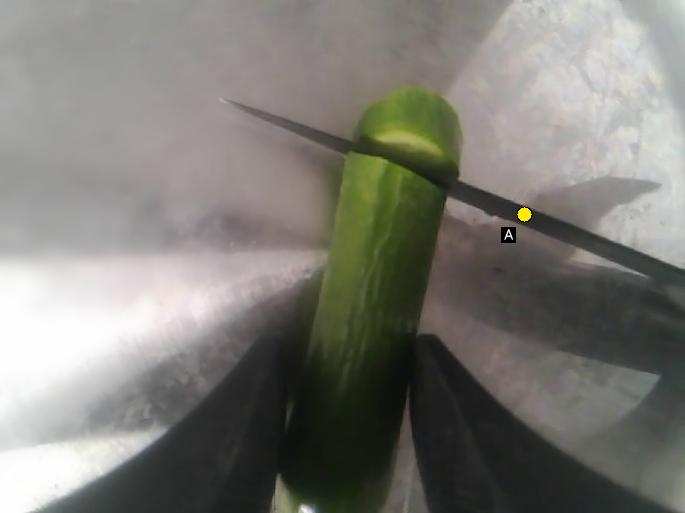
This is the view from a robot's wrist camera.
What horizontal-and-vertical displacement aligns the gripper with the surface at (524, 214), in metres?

0.048 m to the right, 0.027 m up

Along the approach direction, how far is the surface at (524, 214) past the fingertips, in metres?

About 0.034 m

